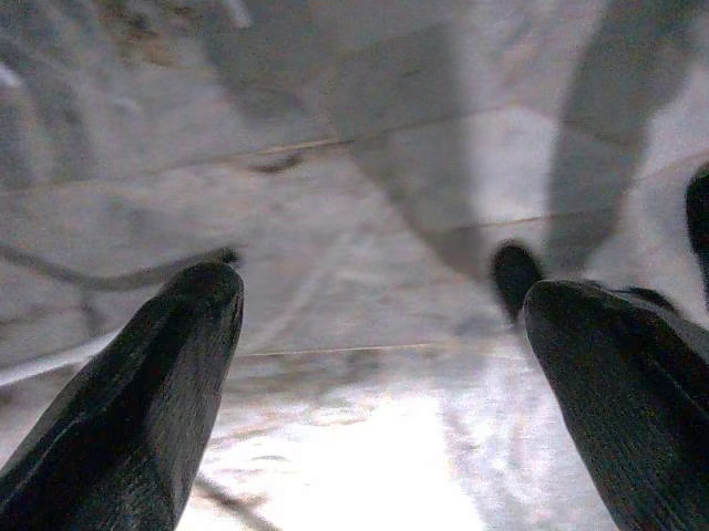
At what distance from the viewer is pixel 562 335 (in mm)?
88

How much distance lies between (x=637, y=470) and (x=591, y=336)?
21 mm

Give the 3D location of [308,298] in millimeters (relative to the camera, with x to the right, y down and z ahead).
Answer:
(-73, 50, 674)

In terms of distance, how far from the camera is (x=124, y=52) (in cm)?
82.8

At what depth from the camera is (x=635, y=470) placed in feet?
0.217

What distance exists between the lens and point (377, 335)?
0.664 m

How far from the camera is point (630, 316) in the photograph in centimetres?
7.1

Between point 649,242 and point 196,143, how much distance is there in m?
0.715

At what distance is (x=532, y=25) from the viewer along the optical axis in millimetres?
589

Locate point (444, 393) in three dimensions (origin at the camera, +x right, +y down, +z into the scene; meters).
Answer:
(0.129, 0.189, 0.657)

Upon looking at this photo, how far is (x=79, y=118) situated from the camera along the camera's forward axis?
0.846 metres

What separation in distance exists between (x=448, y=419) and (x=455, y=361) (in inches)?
3.60

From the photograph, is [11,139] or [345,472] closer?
[345,472]

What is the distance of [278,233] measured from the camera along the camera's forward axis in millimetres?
675

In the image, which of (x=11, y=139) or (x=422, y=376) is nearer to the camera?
(x=422, y=376)

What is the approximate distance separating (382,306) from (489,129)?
289mm

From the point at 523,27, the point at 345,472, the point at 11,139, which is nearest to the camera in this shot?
the point at 523,27

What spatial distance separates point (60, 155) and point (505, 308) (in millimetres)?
854

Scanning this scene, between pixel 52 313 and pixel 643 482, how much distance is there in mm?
1016

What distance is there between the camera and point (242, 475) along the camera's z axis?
0.729 meters

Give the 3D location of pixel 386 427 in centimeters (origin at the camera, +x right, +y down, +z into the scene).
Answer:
(4.4, 24.8, 67.9)

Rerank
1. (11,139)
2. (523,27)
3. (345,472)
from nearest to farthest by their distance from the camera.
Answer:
(523,27) → (345,472) → (11,139)
